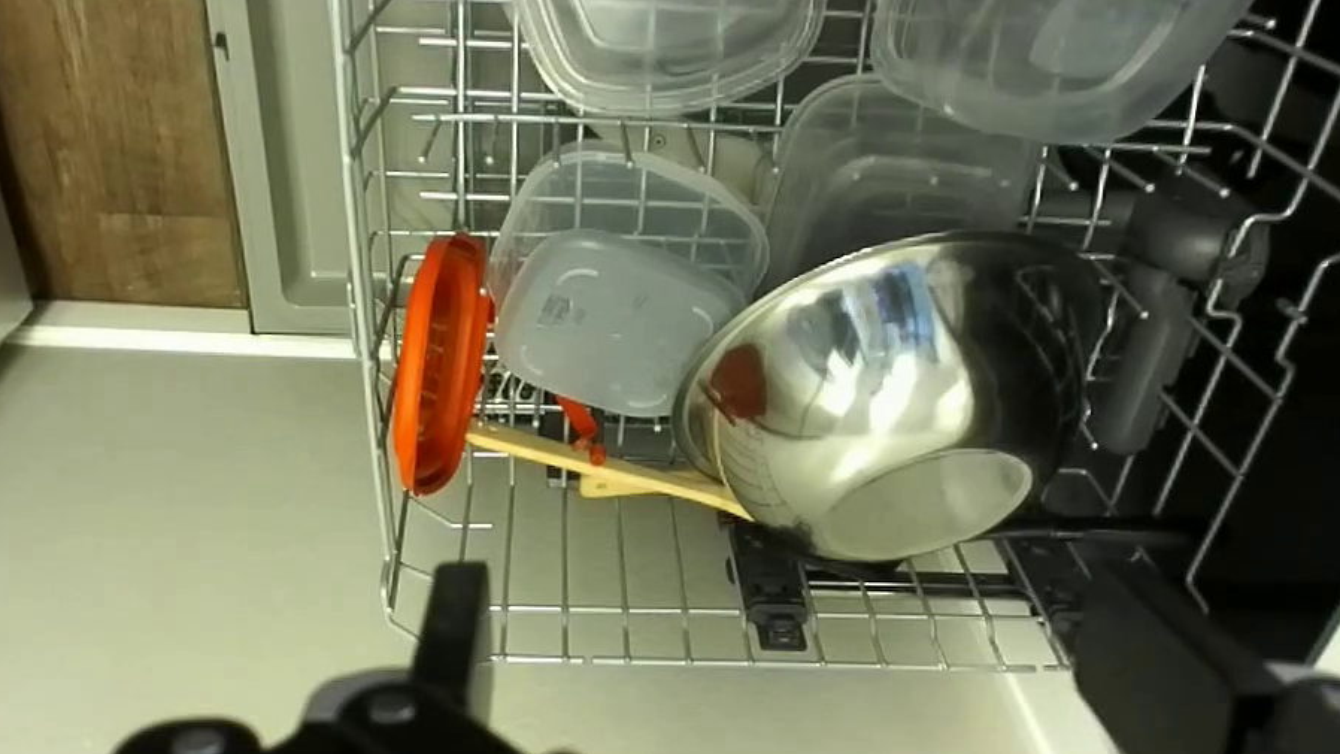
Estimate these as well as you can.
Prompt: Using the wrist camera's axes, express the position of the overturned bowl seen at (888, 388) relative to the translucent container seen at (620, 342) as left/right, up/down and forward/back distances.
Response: Right 16 centimetres, down 3 centimetres, back 4 centimetres.

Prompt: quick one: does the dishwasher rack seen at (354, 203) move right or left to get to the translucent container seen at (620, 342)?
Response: Right.

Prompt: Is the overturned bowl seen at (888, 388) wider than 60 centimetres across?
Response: No.

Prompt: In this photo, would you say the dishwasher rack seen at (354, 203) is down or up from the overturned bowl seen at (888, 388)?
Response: Up.

